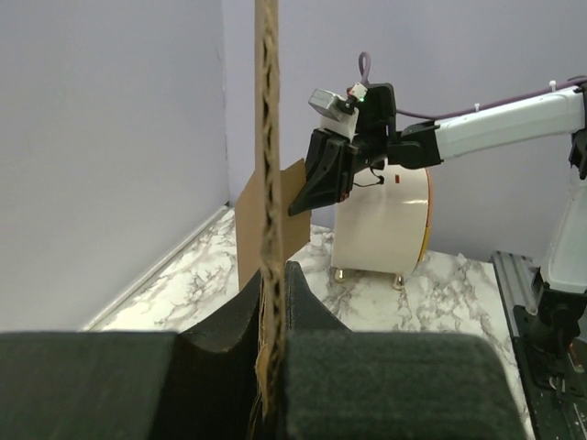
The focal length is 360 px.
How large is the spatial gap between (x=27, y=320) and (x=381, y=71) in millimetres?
812

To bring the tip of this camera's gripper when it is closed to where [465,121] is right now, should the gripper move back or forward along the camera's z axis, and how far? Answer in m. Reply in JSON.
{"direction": "forward", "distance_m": 0.363}

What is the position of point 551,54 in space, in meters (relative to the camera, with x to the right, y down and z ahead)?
(0.489, -0.327, 0.682)

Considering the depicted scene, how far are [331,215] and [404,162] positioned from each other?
432 millimetres

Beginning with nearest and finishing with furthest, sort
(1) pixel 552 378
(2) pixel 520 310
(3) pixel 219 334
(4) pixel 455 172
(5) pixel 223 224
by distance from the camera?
(3) pixel 219 334 → (1) pixel 552 378 → (2) pixel 520 310 → (4) pixel 455 172 → (5) pixel 223 224

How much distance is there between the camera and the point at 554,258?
21.99 inches

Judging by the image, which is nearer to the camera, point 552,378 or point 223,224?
point 552,378

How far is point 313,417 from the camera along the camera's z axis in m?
0.029

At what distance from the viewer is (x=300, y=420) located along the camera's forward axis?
0.095 ft

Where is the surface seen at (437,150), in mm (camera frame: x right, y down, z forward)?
(211, -111, 535)

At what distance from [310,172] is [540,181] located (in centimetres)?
59.4

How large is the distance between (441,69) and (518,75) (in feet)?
0.487

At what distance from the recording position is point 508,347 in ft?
2.124

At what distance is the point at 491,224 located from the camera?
88.6 centimetres

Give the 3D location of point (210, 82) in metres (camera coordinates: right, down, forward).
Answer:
(-0.209, -0.346, 0.867)

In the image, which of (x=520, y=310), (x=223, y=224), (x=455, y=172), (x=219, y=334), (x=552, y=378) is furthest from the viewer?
(x=223, y=224)

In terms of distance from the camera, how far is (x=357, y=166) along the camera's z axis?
1.793 feet

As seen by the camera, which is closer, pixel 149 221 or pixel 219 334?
pixel 219 334

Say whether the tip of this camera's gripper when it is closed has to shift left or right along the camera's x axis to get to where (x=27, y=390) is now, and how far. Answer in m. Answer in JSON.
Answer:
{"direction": "left", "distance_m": 0.016}

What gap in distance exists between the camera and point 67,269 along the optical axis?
0.587 meters

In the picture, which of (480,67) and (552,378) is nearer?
(552,378)

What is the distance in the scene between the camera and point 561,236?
21.22 inches

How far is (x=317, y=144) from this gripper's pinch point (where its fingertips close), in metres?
0.397

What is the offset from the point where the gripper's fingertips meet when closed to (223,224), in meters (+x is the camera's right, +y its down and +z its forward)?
(-0.190, -0.020, 0.815)

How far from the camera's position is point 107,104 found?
59.4 cm

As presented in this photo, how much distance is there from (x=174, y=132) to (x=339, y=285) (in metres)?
0.488

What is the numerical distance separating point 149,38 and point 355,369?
0.765m
